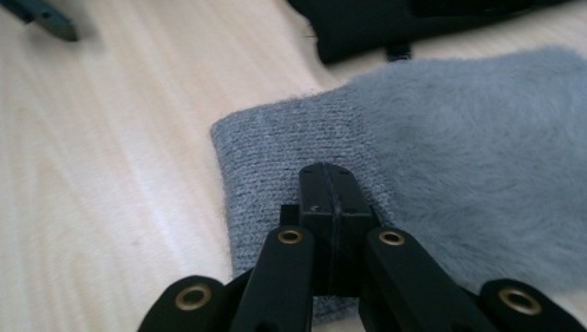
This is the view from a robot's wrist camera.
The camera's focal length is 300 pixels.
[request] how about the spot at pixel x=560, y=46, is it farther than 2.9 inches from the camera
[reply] yep
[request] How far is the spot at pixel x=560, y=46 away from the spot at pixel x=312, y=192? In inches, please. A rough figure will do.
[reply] 6 inches
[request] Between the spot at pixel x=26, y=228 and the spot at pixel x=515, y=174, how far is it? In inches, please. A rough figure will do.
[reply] 8 inches
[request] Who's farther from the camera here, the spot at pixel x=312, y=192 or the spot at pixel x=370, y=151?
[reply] the spot at pixel x=370, y=151
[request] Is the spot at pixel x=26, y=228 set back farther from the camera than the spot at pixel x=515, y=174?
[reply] yep
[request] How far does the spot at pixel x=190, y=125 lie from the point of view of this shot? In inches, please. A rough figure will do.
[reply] 6 inches
